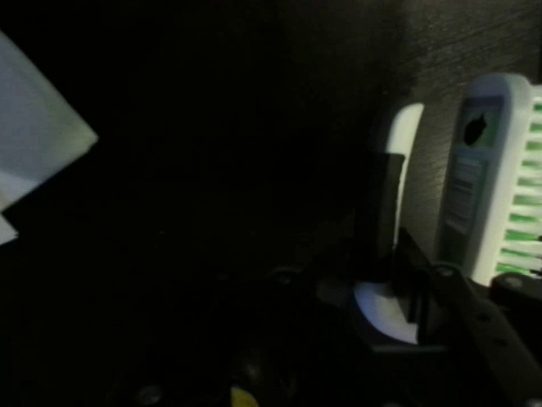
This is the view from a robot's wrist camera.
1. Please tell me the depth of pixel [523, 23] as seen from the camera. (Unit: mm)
186 mm
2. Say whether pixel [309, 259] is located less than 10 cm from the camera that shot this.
no
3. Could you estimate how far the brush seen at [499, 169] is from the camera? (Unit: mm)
136 mm
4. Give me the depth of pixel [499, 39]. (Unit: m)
0.188 m
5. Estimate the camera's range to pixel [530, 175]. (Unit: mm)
141 mm
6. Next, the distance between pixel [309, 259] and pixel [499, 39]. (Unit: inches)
5.5 in
